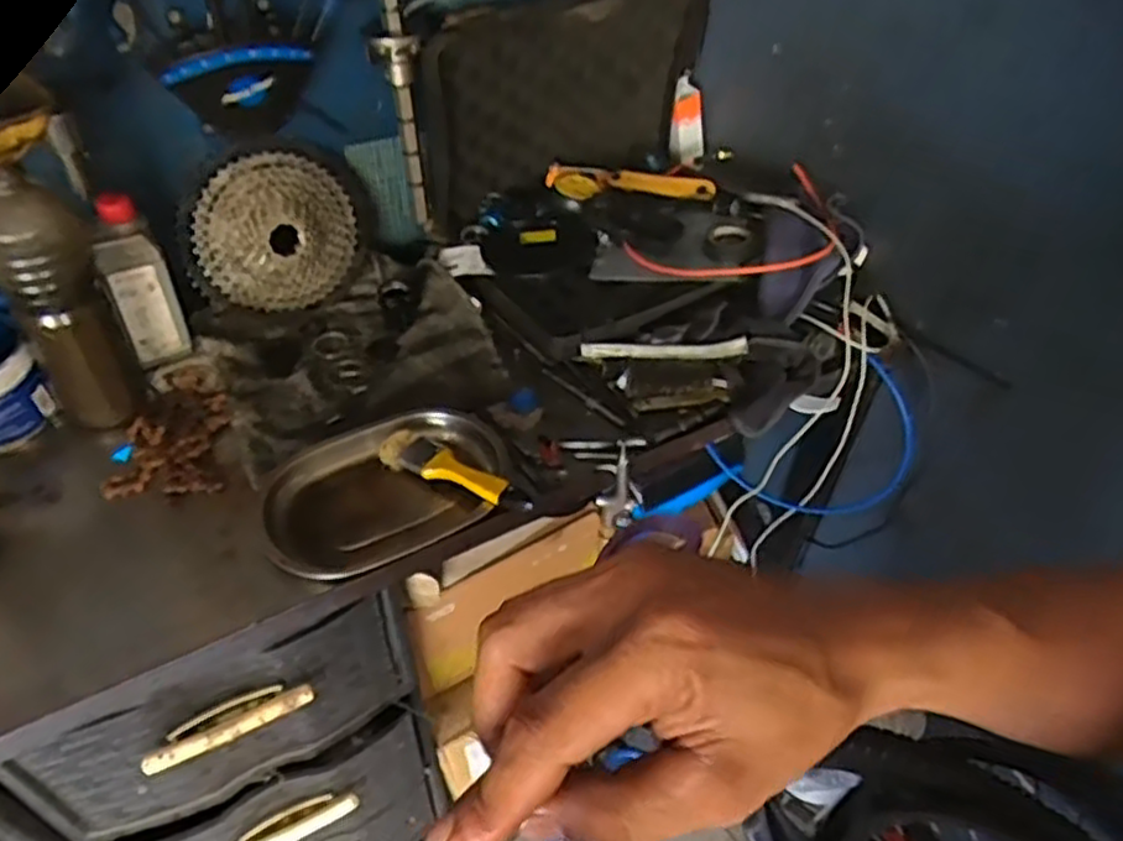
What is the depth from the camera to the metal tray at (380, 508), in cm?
73.4
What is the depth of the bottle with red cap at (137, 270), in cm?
79.6
